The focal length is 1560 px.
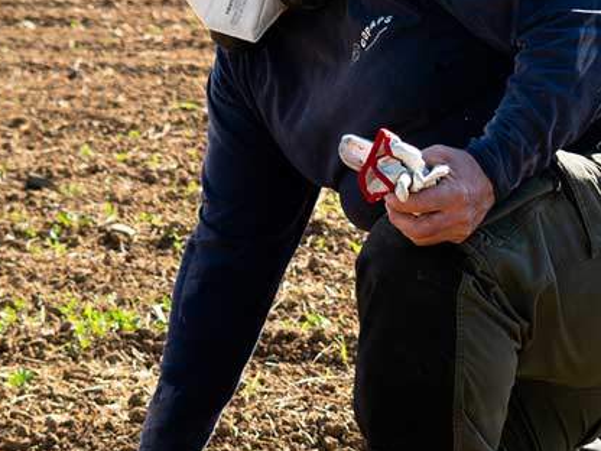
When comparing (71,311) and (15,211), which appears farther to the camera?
(15,211)

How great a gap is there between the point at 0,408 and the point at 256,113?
143cm

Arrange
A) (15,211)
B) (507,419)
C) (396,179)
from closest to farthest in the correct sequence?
(396,179)
(507,419)
(15,211)

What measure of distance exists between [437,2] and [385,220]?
1.40ft

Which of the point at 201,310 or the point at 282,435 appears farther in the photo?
the point at 282,435

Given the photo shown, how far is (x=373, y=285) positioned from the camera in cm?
266

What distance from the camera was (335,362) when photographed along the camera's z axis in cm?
457

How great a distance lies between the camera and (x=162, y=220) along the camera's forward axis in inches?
233

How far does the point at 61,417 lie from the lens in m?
4.14

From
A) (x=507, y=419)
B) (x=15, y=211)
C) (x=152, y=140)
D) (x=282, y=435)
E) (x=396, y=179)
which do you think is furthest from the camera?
(x=152, y=140)

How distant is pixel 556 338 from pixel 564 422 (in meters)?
0.28

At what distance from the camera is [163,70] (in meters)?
8.68

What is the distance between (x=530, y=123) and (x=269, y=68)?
683mm

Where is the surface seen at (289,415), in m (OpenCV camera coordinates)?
(-0.03, 0.50, 4.15)

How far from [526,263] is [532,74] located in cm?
33

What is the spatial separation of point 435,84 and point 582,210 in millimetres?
358

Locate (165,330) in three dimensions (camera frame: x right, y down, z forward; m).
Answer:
(-0.42, 0.32, 4.83)

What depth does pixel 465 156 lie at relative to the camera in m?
2.55

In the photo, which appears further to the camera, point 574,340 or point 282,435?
point 282,435

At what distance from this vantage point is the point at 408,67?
2867 mm

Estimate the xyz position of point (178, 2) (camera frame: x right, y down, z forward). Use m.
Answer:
(-0.87, -1.59, 11.16)

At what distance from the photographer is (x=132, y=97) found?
7994mm

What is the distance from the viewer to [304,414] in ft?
13.7
